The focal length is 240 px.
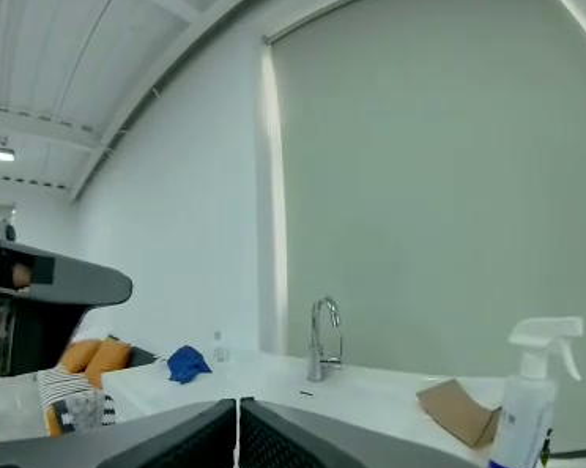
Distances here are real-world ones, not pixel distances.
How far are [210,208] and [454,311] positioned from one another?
3.481 feet

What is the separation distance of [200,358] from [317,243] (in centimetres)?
63.3

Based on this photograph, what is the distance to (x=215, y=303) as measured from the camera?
0.968 m

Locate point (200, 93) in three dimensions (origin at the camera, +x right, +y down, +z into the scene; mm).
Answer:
(-528, -901, 1341)

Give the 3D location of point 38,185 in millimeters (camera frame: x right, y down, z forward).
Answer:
(-3970, -1048, 2503)

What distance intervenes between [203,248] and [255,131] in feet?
1.934

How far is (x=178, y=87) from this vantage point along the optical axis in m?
1.526

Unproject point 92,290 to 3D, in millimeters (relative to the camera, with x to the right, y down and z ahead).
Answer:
(-147, 37, 131)

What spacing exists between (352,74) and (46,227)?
4345 millimetres

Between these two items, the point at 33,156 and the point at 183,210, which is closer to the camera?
the point at 183,210

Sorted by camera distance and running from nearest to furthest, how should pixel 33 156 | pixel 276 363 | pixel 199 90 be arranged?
pixel 276 363 → pixel 199 90 → pixel 33 156

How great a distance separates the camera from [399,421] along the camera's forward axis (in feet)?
1.349

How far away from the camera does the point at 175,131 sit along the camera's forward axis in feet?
4.657

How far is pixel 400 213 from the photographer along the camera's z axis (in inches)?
32.90

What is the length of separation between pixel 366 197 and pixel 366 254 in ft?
0.694

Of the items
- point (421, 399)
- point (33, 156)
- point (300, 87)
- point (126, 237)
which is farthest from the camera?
point (33, 156)

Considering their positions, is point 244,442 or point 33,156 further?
point 33,156

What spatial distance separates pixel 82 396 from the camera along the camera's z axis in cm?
60.9

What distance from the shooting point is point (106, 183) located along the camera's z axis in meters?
2.112

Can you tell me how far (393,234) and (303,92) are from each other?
81.7 centimetres

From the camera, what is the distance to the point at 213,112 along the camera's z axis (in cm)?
122.8

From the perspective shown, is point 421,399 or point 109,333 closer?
point 421,399

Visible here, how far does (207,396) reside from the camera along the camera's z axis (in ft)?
1.665
